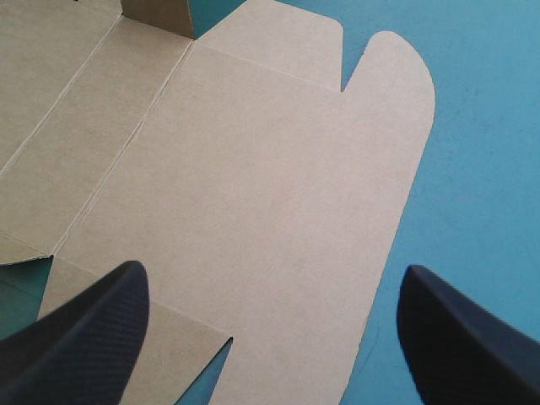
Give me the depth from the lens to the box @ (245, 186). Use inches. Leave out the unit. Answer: 16.1
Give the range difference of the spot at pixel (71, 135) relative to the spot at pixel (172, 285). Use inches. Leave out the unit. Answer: 2.4
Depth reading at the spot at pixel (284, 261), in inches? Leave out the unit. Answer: 14.9
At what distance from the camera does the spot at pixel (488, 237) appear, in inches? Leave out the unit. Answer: 15.4
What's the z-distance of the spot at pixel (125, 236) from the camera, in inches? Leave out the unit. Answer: 15.2
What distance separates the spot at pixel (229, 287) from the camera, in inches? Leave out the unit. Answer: 14.5
